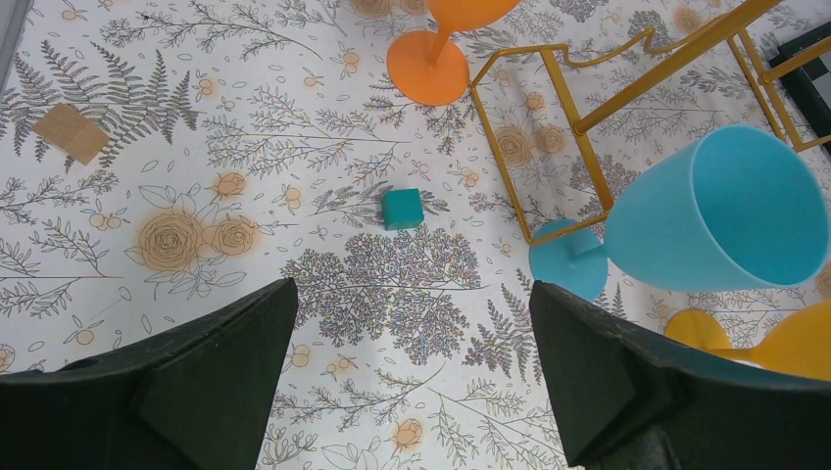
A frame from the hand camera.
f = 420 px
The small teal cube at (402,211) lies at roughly 12.1 inches from the camera.
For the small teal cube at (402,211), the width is 1.2 inches.
